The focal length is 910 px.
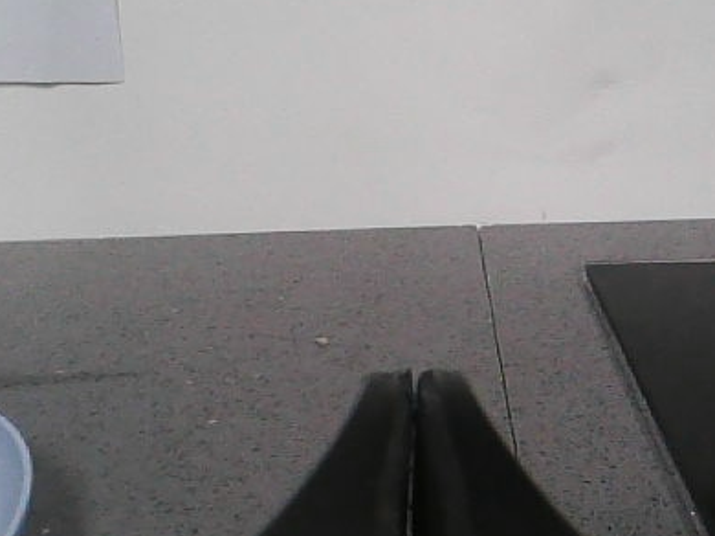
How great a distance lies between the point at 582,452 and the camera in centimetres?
36.1

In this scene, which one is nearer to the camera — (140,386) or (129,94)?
(140,386)

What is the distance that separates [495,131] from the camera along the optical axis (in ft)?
2.102

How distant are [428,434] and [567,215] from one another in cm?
57.9

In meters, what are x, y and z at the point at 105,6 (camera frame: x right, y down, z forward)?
(-0.173, -0.181, 0.630)

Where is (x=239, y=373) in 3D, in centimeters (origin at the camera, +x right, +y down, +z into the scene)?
(-5.7, 5.1, 45.0)

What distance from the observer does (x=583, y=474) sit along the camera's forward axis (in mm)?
345

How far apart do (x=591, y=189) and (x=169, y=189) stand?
30.8cm

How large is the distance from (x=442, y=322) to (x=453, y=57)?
22.1cm

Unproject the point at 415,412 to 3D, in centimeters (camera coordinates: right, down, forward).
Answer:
(0.7, 1.6, 10.3)

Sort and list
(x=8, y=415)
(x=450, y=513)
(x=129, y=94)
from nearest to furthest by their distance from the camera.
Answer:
(x=450, y=513), (x=8, y=415), (x=129, y=94)

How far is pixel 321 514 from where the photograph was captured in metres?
0.083

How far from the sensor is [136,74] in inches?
25.45

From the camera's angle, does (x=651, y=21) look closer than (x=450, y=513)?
No

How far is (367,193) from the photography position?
2.172 feet

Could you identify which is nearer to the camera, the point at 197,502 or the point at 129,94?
the point at 197,502

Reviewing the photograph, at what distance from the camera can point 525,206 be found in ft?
2.152

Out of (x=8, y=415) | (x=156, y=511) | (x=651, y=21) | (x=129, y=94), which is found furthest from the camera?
(x=129, y=94)

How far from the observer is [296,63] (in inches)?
25.03

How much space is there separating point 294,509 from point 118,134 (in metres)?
0.612

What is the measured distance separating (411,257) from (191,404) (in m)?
0.216

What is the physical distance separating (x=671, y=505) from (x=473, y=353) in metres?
0.147

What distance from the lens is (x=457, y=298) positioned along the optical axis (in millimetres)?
529
